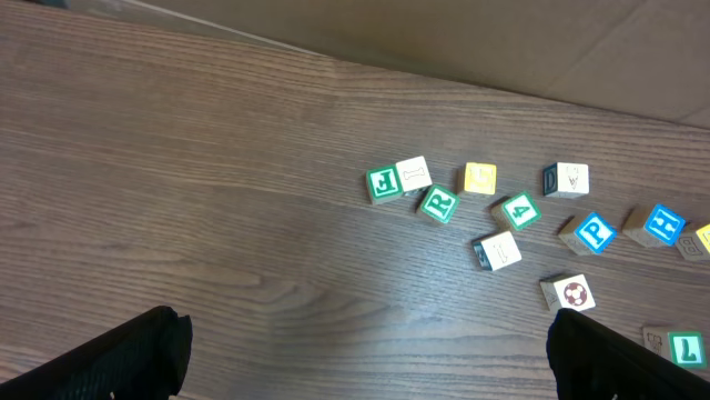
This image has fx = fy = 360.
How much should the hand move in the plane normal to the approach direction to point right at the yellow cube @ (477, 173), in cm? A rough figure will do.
12 centimetres right; 6 centimetres down

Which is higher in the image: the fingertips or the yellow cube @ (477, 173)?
the yellow cube @ (477, 173)

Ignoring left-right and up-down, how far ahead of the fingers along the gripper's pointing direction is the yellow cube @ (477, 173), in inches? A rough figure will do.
10 inches

